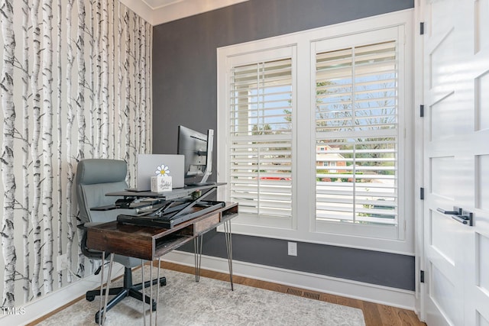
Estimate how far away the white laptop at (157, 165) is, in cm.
141.9
